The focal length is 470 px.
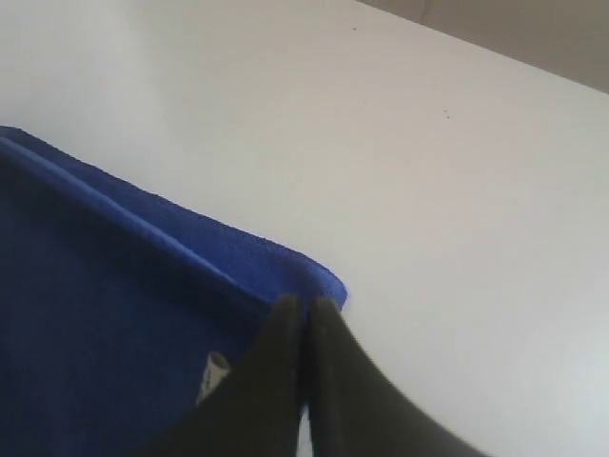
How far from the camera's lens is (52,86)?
361 mm

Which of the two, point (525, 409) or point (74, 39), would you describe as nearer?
point (525, 409)

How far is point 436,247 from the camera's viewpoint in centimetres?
29.0

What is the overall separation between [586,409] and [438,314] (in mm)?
83

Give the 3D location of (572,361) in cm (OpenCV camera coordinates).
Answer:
(14.3, 8.2, 25.2)

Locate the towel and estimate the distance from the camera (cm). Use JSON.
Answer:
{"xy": [115, 325], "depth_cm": 24.0}

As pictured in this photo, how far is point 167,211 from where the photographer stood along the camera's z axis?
0.294 metres

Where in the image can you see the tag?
[214, 376]

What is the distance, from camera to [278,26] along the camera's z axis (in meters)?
0.412

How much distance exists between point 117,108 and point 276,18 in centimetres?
16.2

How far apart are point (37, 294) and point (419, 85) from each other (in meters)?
0.299

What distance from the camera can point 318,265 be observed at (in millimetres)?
277

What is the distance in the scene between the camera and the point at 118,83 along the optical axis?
36.5cm

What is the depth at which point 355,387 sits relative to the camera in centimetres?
7.7

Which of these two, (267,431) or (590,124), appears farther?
(590,124)

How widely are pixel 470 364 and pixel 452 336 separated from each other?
1.6cm

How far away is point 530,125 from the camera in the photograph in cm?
35.1

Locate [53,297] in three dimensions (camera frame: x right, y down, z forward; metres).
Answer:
(-0.131, 0.048, 0.249)

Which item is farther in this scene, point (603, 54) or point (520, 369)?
point (603, 54)
